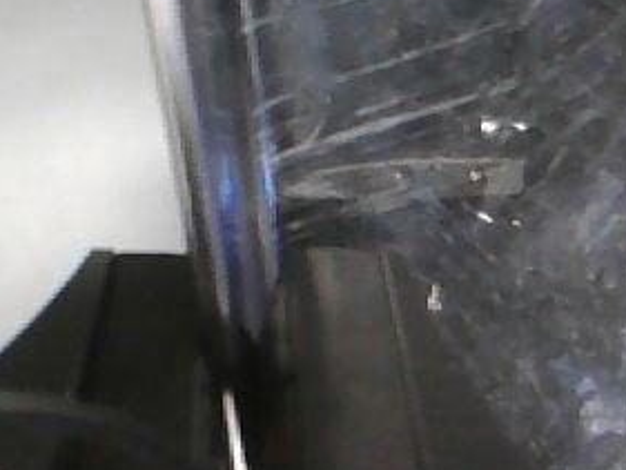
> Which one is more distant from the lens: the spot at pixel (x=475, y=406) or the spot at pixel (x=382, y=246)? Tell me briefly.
The spot at pixel (x=382, y=246) sits farther back.
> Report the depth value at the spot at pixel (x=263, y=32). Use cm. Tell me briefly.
I'd say 13.3 centimetres.
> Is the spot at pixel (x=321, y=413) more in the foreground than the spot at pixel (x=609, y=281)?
yes
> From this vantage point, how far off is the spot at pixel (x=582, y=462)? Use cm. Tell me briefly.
15.9 centimetres.
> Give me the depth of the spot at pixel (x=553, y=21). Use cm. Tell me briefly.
Roughly 14.0 centimetres from the viewpoint.
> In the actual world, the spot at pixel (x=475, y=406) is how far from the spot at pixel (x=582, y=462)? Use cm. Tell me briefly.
Close to 7.0 centimetres.
